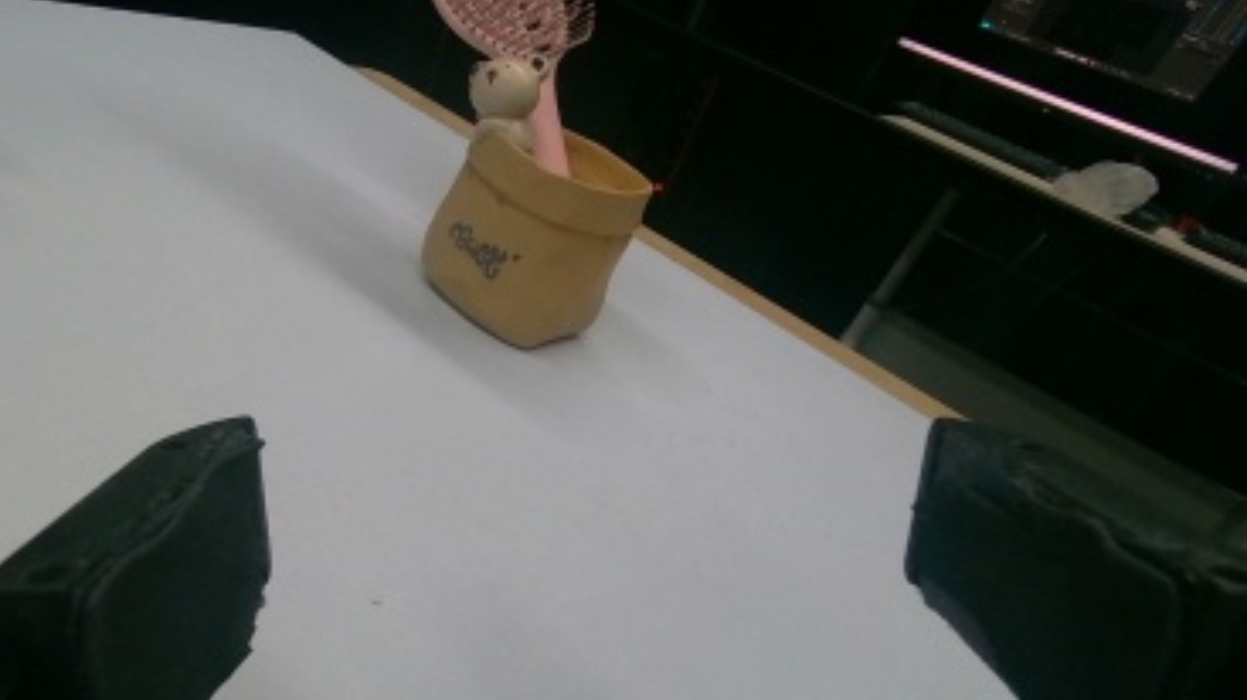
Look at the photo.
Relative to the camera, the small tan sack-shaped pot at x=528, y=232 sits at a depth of 29.2 centimetres.
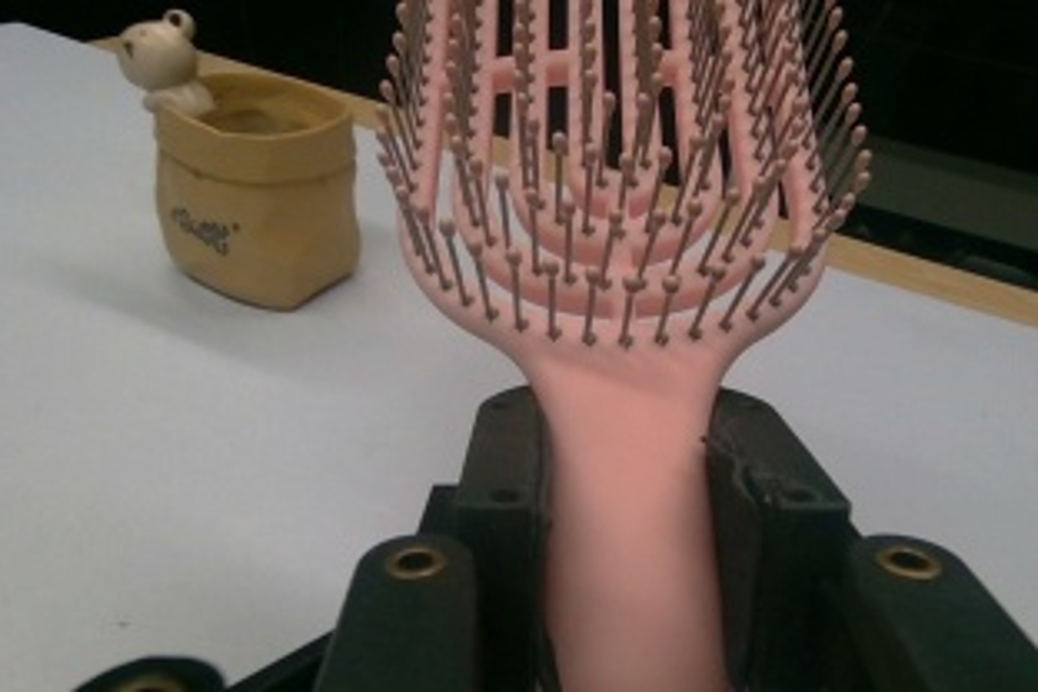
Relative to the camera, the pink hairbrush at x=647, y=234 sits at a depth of 9.2 centimetres.
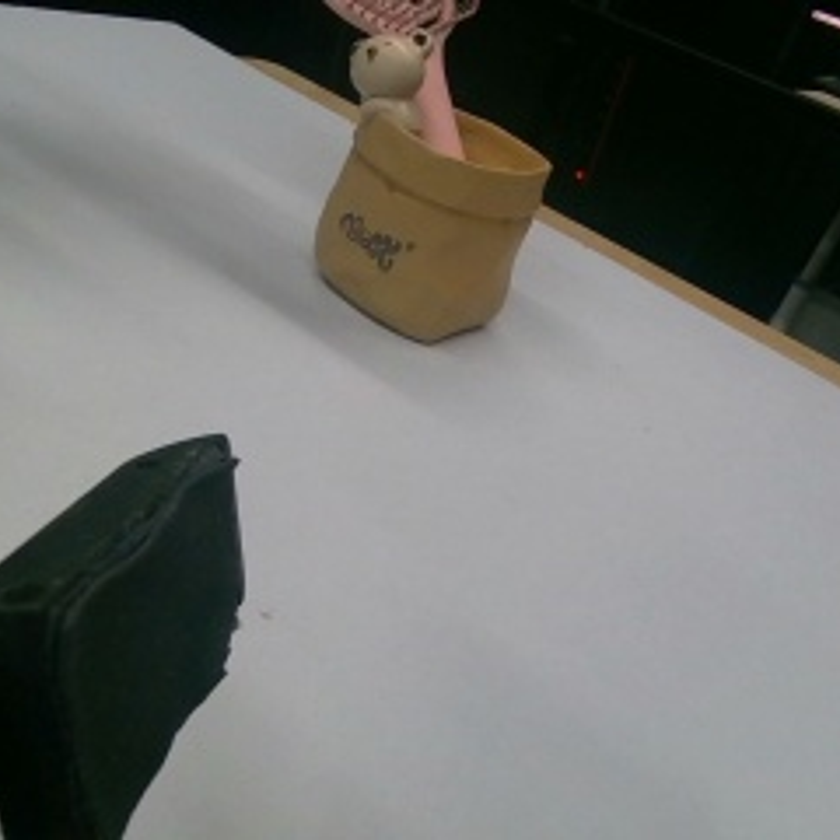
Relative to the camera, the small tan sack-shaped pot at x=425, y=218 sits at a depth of 28.5 centimetres.
